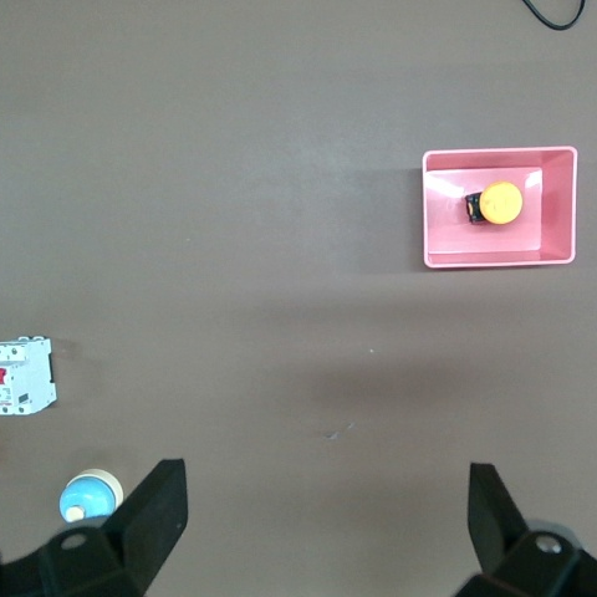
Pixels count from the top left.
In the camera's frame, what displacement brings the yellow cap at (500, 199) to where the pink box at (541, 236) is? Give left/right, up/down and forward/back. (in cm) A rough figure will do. 7 right, 2 down and 8 forward
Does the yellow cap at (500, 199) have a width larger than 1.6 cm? Yes.
